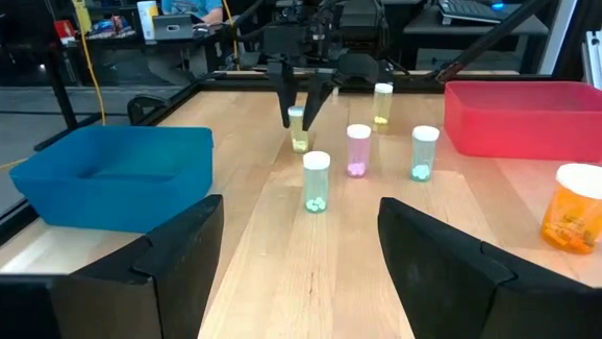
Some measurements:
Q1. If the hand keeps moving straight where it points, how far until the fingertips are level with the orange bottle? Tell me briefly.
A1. 151 mm.

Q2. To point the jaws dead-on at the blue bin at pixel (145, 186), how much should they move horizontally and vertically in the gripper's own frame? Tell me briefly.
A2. Shift 127 mm left and 78 mm down.

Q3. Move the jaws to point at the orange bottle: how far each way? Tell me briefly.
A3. Jog 244 mm right and 92 mm down.

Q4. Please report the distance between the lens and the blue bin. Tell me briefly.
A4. About 310 mm from the camera.

